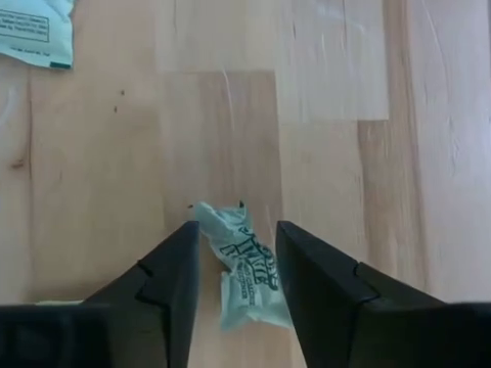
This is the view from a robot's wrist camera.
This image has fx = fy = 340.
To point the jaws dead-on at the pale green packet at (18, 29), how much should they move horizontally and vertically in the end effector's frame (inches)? Jog 3.0 inches to the left and 2.5 inches up.
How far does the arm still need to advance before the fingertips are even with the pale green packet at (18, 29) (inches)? I'd say 1.0 inches.
